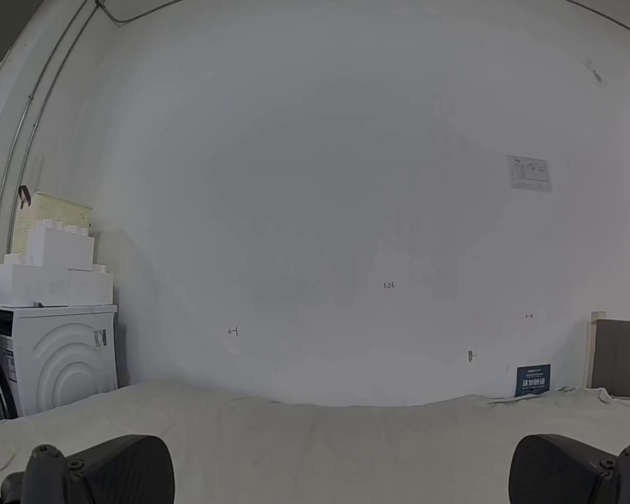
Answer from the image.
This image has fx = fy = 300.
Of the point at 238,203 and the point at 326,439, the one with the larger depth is the point at 238,203.
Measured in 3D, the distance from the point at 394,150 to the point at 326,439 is 1.12 m.
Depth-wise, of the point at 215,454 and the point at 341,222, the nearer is the point at 215,454.
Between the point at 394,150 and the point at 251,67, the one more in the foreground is the point at 394,150.
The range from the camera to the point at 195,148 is 1.40 m.
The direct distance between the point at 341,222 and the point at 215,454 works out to 0.93 m.
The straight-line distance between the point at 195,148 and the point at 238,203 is 0.41 m.
